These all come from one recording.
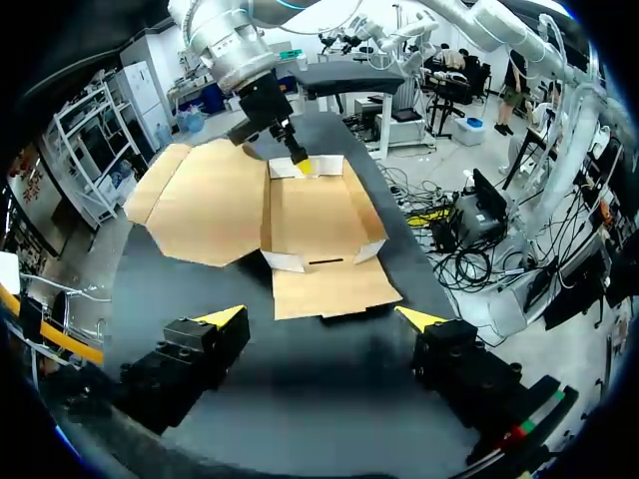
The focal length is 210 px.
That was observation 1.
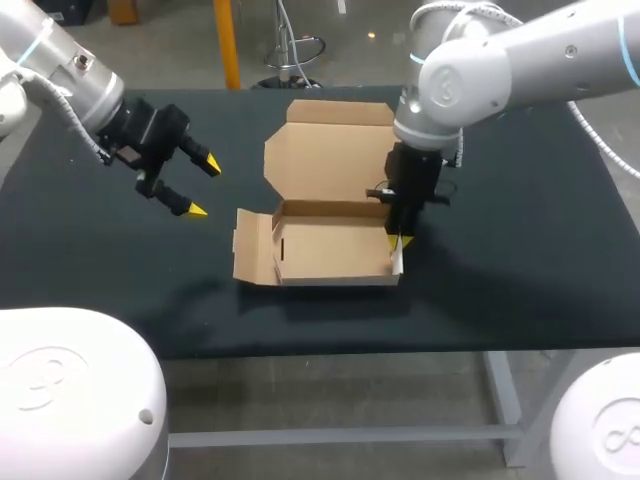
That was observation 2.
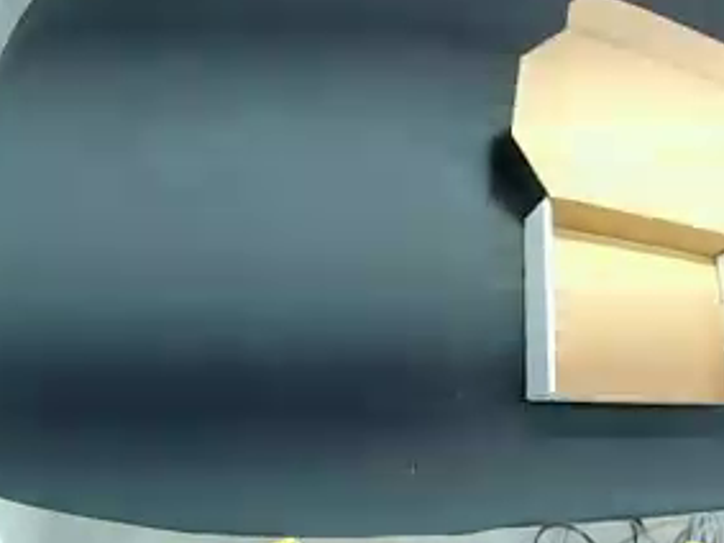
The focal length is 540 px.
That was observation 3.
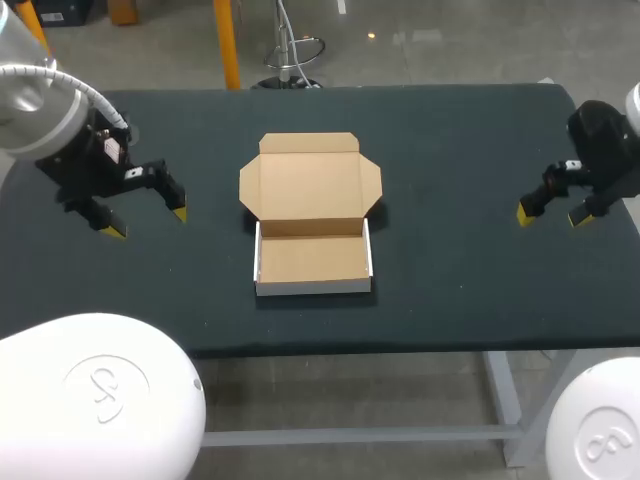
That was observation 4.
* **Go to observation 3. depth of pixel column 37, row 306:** 13.9 in
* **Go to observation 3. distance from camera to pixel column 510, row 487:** 13.4 in
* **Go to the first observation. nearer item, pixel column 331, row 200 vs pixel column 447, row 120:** pixel column 331, row 200
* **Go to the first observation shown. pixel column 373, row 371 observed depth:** 8.2 in
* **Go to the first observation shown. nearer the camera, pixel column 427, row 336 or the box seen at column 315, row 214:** pixel column 427, row 336
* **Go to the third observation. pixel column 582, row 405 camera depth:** 14.2 in
